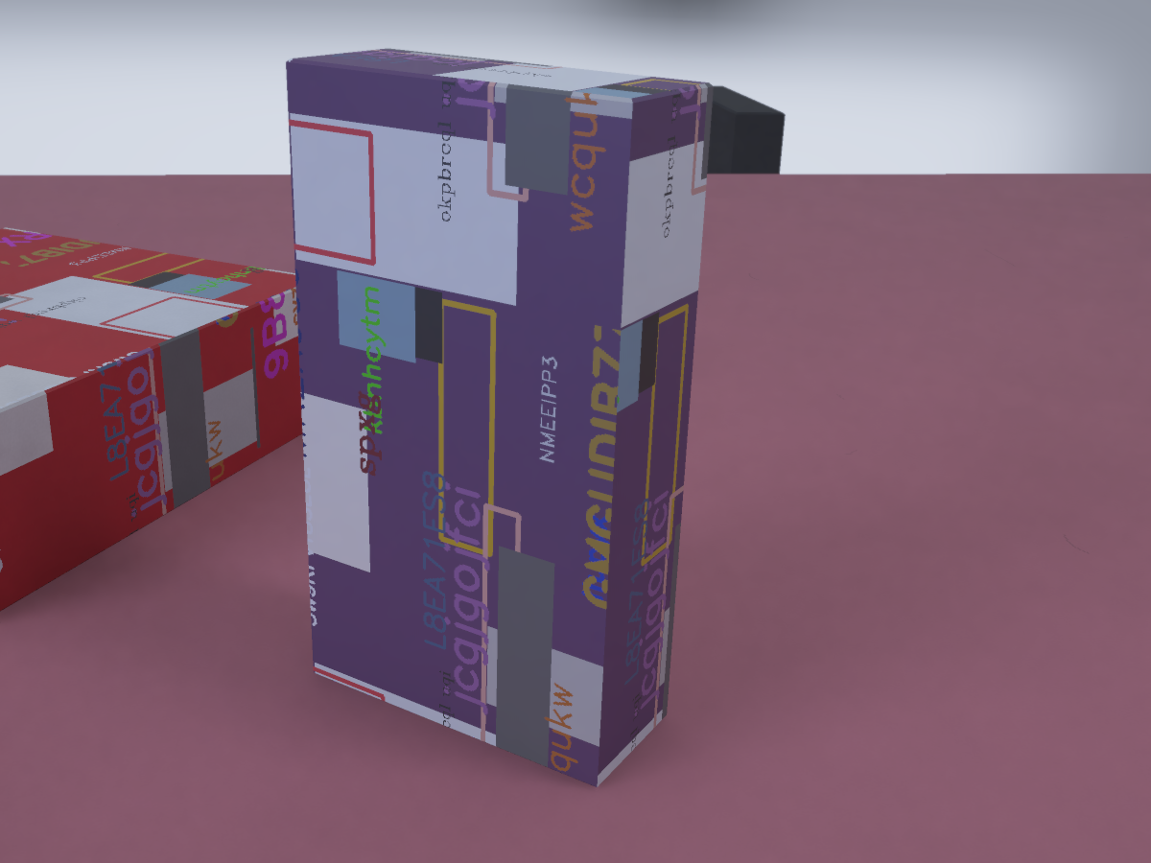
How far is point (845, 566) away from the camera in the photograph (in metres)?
0.441

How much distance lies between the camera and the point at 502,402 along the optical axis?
30.2 centimetres

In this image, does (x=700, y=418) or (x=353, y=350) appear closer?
(x=353, y=350)

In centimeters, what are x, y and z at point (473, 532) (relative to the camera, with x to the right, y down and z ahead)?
(-2.5, 2.5, 31.9)

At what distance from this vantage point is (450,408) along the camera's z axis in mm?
311

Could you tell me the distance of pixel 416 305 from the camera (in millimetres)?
307

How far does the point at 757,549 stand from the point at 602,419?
6.95 inches

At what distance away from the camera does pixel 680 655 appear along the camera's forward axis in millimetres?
384

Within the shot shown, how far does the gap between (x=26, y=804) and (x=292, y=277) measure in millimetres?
260

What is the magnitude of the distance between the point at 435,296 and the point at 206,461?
20.4cm

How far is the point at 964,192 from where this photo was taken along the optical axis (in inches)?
41.85

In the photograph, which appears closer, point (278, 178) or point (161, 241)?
point (161, 241)

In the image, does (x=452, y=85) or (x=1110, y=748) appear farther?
(x=1110, y=748)

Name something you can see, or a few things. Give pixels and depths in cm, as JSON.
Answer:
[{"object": "box", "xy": [497, 387], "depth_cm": 30.2}]

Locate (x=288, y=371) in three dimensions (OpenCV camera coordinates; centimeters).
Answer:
(-11.4, -2.4, 51.3)

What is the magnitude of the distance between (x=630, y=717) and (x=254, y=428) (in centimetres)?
22.8

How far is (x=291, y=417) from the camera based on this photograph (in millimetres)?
521

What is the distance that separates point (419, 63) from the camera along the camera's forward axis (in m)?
0.304
